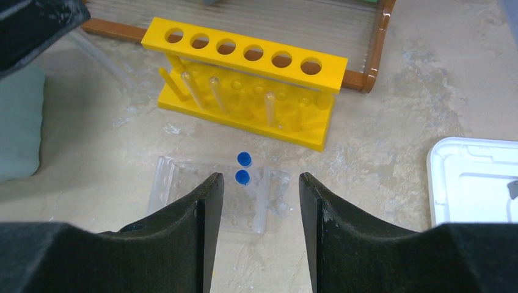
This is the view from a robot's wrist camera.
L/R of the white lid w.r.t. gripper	right
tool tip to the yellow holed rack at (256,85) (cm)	23.2
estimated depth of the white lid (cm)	30.7
